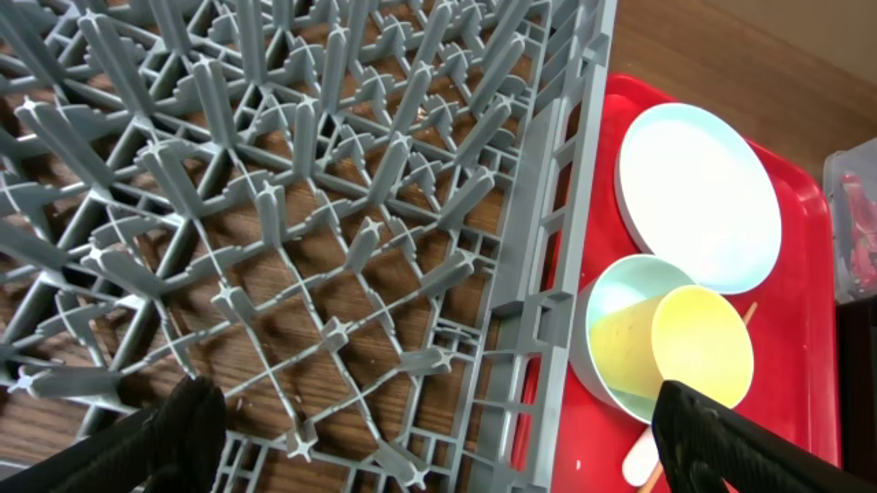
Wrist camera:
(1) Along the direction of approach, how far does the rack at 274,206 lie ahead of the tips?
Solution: 5.2 inches.
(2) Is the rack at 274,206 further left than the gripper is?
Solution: Yep.
